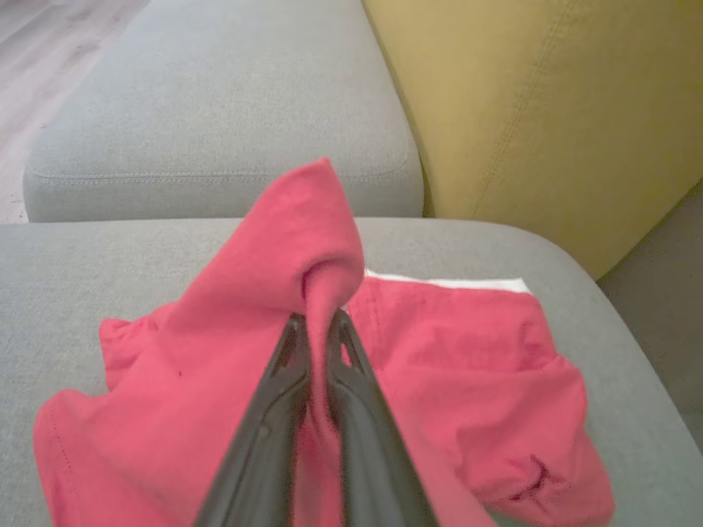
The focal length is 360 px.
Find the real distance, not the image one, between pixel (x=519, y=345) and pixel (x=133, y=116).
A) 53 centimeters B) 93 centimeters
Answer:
A
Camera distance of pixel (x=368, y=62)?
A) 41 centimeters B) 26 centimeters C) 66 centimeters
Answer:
C
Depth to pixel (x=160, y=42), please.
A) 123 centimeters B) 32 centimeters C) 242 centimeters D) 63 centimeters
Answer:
D
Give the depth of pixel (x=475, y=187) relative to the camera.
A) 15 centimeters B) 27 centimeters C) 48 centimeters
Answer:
C
